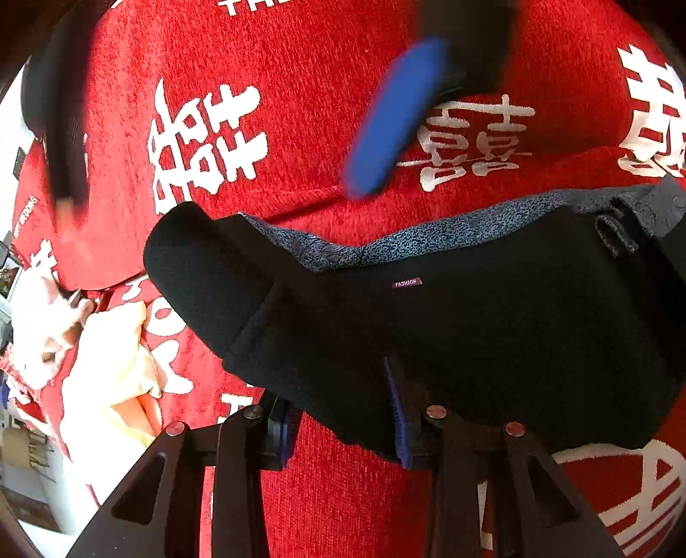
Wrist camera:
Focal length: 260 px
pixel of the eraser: eraser not found
red cloth position in the image: (300, 86)
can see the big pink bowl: no
